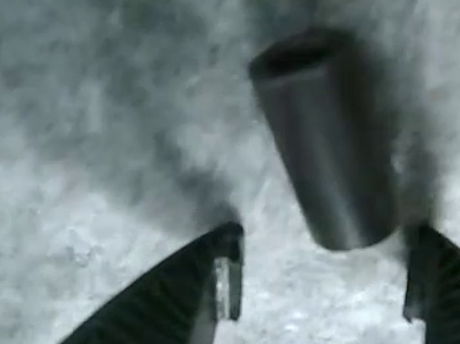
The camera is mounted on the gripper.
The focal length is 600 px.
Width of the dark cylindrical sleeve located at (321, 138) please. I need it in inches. It's about 0.6 inches across.
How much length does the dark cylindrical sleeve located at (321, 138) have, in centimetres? It measures roughly 3.7 centimetres.
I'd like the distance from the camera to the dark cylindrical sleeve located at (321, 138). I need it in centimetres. I'd estimate 9.2 centimetres.
